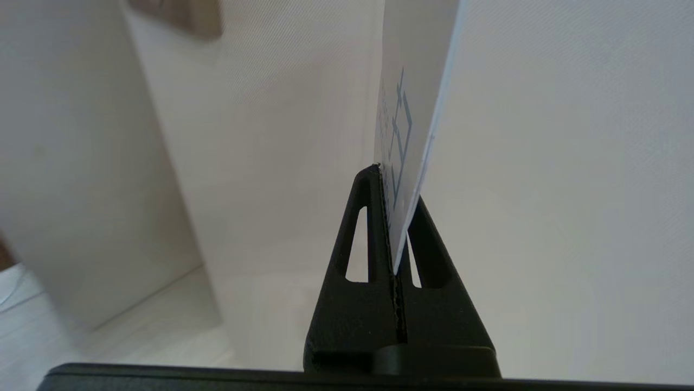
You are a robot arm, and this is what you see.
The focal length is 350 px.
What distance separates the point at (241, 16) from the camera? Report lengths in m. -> 0.234
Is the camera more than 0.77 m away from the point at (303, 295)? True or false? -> false
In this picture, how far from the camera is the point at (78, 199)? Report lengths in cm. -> 67.4
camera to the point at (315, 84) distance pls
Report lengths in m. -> 0.230
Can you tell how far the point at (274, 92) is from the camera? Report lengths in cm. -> 25.5
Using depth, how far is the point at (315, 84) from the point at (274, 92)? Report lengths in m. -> 0.041
